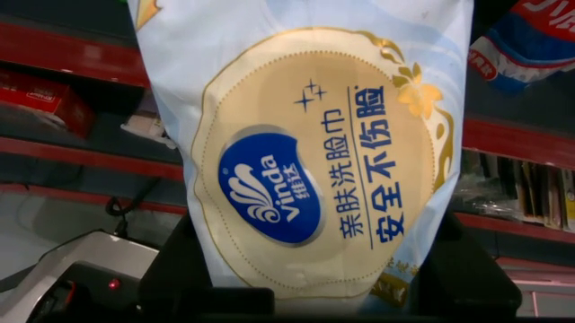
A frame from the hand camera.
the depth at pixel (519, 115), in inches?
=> 13.6 in
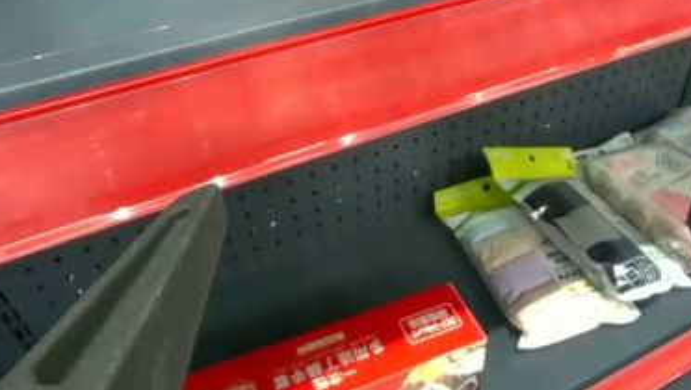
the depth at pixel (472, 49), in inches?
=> 8.9 in
